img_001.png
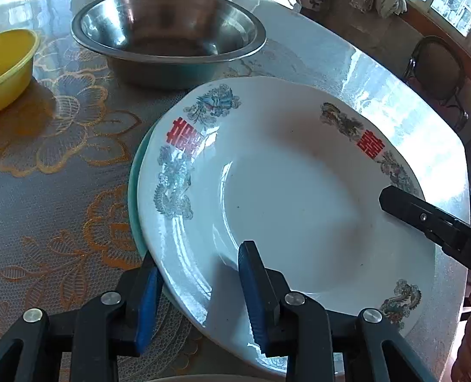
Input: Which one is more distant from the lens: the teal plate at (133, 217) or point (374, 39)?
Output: point (374, 39)
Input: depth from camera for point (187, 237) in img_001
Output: 12.0 cm
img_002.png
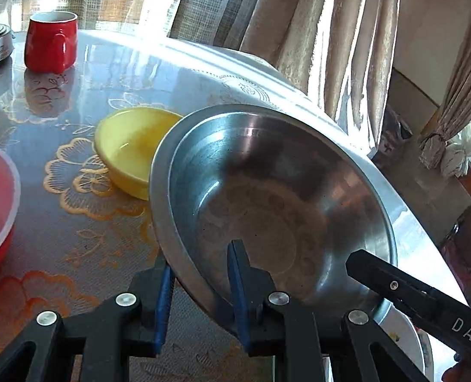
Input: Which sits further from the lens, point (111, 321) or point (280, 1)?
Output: point (280, 1)
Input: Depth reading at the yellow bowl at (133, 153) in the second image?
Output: 25.8 cm
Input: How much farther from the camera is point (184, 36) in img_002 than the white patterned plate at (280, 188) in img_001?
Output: 67.2 cm
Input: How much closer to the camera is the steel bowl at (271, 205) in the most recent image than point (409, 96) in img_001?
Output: 17.6 cm
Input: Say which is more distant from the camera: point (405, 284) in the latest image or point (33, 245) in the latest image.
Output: point (33, 245) in the latest image
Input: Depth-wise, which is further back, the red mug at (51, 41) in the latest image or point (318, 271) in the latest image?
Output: the red mug at (51, 41) in the latest image
